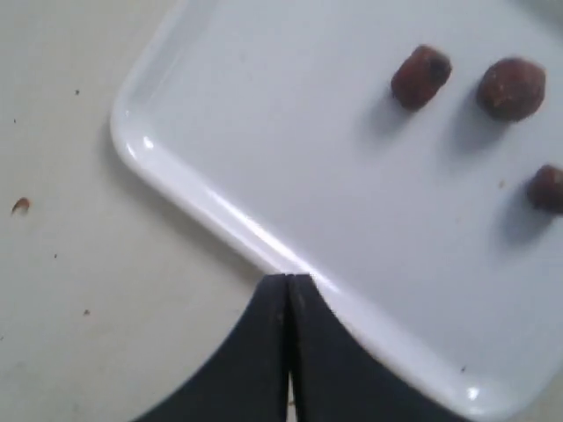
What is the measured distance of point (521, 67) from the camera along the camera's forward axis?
0.655 feet

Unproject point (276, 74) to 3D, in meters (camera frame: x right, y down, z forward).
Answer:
(-0.002, -0.061, 0.225)

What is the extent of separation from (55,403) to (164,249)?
0.11m

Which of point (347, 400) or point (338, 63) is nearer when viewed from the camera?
point (347, 400)

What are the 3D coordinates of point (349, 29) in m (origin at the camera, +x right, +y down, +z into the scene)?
(0.036, -0.082, 0.222)

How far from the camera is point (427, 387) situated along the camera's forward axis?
231mm

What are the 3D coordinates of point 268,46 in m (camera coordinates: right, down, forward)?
(-0.006, -0.075, 0.225)

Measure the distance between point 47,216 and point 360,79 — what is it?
183 mm

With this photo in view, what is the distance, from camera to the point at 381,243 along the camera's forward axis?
22.7 centimetres

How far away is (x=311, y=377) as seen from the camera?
7.0cm

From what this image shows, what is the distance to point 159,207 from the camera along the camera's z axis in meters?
0.23

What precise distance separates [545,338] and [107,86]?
263 millimetres

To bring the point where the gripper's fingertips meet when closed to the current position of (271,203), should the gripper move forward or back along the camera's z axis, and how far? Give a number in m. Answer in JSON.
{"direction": "forward", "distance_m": 0.110}

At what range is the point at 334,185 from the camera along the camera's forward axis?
0.23 meters

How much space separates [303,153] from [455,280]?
0.10 meters

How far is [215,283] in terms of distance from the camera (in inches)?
9.25

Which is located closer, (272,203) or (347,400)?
(347,400)

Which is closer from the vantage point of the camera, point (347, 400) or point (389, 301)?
point (347, 400)

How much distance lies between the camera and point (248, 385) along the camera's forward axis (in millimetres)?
68

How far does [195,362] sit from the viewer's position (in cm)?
23.8

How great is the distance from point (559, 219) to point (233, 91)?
179mm

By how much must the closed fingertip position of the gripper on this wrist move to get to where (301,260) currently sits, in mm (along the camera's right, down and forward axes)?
(10, 5, 111)

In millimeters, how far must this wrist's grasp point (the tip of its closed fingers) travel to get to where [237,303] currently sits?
121

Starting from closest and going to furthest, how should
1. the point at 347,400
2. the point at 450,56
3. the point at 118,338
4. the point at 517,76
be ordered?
1. the point at 347,400
2. the point at 517,76
3. the point at 450,56
4. the point at 118,338

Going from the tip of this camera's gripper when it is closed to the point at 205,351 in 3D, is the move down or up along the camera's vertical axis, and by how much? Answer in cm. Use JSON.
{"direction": "down", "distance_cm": 5.5}

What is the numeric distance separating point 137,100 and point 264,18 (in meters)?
0.08

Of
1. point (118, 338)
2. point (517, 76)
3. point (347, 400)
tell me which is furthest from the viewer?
point (118, 338)
